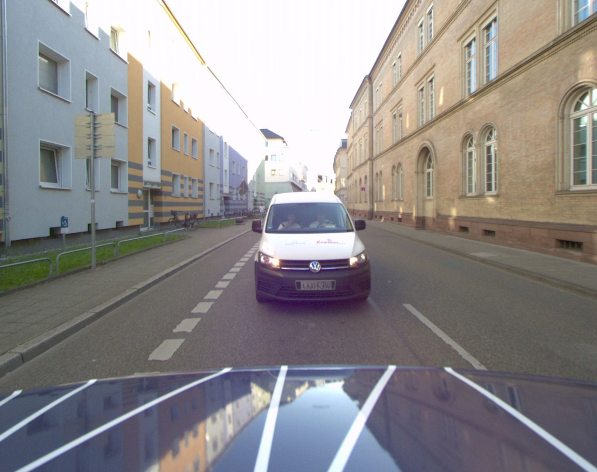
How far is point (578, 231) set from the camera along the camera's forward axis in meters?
8.46

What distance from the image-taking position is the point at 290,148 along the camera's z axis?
213 ft

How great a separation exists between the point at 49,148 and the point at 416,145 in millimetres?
18186

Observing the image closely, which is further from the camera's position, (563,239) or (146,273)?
(563,239)

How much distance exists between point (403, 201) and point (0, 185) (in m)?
20.6

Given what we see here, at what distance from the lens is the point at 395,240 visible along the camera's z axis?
15186 mm

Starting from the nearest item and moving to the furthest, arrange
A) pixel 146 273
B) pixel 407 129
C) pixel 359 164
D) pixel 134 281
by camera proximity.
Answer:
pixel 134 281 → pixel 146 273 → pixel 407 129 → pixel 359 164

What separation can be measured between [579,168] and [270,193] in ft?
194

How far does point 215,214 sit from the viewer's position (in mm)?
26365

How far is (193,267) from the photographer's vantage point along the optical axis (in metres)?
8.76

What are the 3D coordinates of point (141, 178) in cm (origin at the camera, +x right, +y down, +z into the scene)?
(-724, -263, 1412)

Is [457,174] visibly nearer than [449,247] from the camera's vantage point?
No

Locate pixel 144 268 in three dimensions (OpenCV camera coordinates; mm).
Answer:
(-3932, 805, 8028)

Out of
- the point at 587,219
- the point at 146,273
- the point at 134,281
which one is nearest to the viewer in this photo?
the point at 134,281

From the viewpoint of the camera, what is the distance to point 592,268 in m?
7.96

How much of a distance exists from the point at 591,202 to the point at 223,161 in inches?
1001

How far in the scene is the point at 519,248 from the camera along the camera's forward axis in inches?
414

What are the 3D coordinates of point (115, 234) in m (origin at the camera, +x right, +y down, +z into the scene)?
(-7.44, -0.08, 12.64)

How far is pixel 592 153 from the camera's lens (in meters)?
8.12

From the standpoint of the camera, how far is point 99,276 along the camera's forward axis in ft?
23.0

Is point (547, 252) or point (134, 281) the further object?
point (547, 252)

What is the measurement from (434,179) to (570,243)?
878cm

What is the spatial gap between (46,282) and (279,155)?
61.3 m
